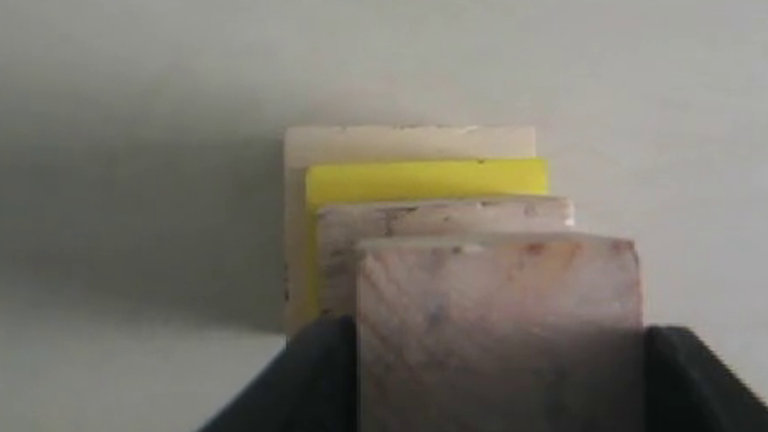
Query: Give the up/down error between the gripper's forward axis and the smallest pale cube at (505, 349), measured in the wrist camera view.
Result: Aligning the fingers with the smallest pale cube at (505, 349), as seen in the wrist camera, takes a vertical move of 1.1 cm up.
